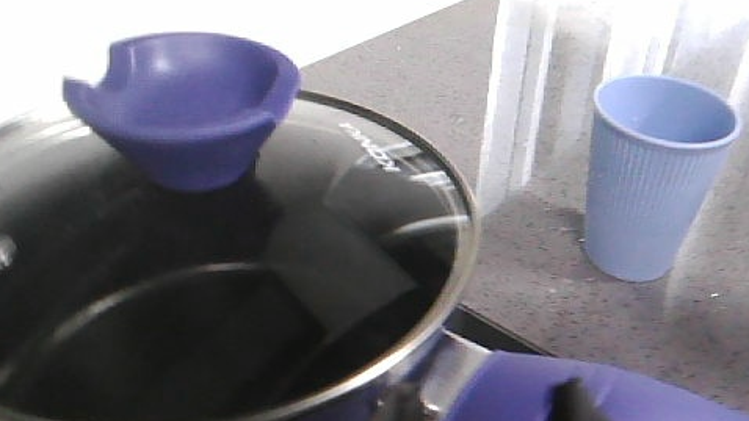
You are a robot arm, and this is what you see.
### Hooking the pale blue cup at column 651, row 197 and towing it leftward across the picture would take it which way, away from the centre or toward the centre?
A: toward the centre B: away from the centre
A

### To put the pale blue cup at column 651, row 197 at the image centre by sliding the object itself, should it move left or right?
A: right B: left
B

